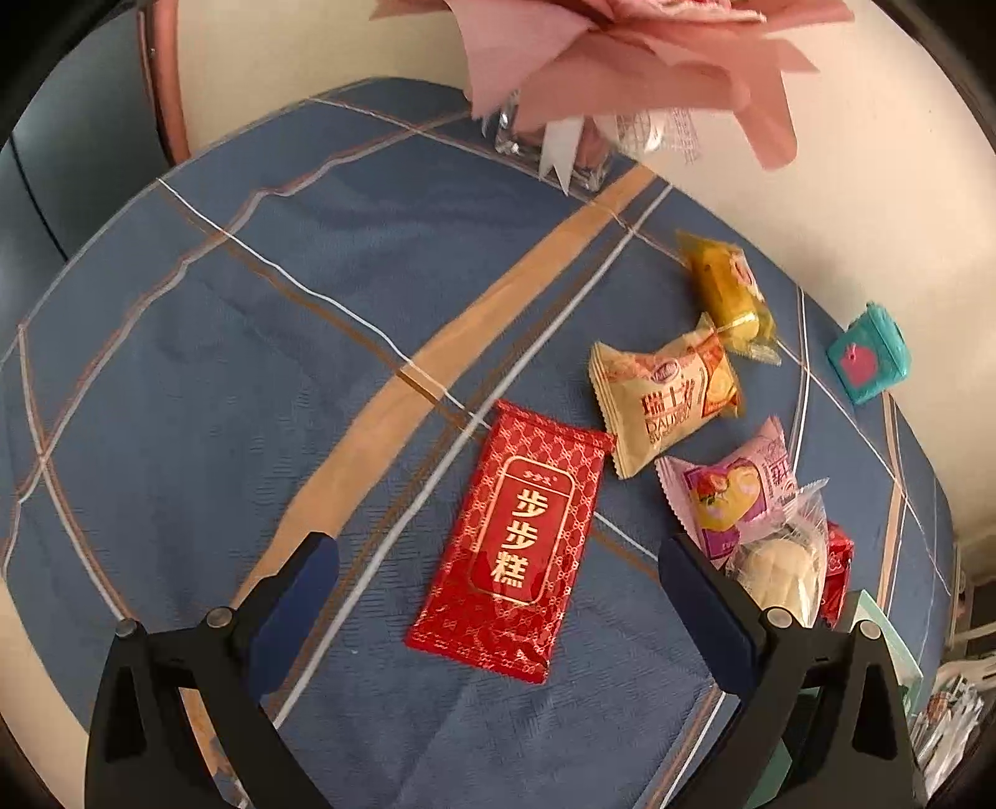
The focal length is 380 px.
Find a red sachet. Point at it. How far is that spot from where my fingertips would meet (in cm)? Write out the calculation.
Where the fingertips would meet: at (495, 526), depth ≈ 13.1 cm
Red sachet: at (499, 593), depth ≈ 14.4 cm
Ahead = object depth − fingertip depth = 14.4 − 13.1 = 1.3 cm
Right of the fingertips ≈ 0.2 cm
Down from the fingertips ≈ 3.3 cm
Straight-line distance = √(ahead² + right² + down²) = √(1.3² + 0.2² + 3.3²) = 3.6 cm
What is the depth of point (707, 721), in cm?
13.8
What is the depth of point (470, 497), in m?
0.158
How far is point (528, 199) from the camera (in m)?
0.262
